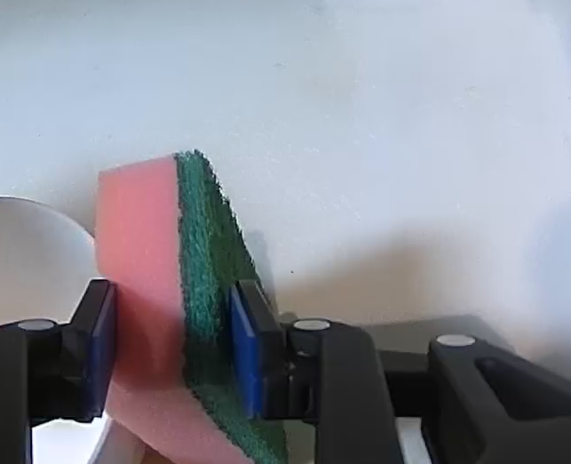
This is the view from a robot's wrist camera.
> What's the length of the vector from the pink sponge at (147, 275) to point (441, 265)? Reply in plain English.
Straight-line distance, the pink sponge at (147, 275) to point (441, 265): 17.0 cm.
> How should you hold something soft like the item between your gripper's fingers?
Grip it just firmly enough that it doesn't slip, since it squashes easily.
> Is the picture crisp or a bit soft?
A bit soft and grainy.
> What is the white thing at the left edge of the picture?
It's a rounded white object that looks like a bowl or cup, only partly in view.
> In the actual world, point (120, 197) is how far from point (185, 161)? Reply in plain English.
A straight line from point (120, 197) to point (185, 161) would be 1.8 cm long.
